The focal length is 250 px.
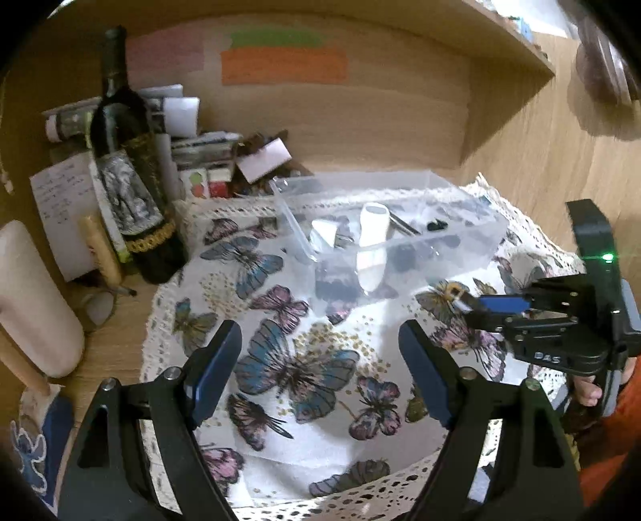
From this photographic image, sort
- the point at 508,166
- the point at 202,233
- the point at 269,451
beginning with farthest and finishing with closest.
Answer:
the point at 508,166
the point at 202,233
the point at 269,451

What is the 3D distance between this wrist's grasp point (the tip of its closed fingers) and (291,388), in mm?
71

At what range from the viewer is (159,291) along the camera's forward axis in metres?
0.231

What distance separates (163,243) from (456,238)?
0.302m

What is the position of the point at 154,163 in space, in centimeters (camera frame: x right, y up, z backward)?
(-16.3, 9.3, -18.8)

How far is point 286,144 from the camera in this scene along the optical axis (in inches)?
15.08

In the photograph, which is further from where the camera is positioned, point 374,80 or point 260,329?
point 374,80

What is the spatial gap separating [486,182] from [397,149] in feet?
0.687

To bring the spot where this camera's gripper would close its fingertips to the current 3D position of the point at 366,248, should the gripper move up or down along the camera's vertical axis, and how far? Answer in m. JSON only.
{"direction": "up", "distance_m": 0.043}

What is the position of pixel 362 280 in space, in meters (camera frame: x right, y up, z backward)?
(0.035, -0.018, -0.204)

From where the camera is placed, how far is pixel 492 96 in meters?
0.343

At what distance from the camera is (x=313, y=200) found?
0.337 m

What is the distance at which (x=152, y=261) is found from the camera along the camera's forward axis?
0.225m

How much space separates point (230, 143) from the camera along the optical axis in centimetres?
25.9

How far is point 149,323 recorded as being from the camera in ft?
0.648

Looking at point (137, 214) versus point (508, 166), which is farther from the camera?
point (508, 166)

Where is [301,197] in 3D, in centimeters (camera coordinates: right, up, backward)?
(-2.6, 8.2, -32.4)

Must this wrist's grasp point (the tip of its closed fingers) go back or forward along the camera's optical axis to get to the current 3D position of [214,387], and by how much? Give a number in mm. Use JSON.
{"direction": "back", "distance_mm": 55}

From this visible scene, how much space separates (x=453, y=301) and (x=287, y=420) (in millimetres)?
196

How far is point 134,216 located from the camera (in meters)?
0.187

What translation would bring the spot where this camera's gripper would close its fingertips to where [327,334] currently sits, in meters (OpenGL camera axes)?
(0.006, -0.029, -0.071)

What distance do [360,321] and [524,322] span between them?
0.482ft

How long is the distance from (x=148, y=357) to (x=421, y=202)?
17.05 inches

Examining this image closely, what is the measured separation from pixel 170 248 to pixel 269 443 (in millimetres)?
218

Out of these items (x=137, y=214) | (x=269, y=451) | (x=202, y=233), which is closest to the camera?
(x=269, y=451)

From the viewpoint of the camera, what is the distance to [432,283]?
25.4 centimetres

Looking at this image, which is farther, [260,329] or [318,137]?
[318,137]
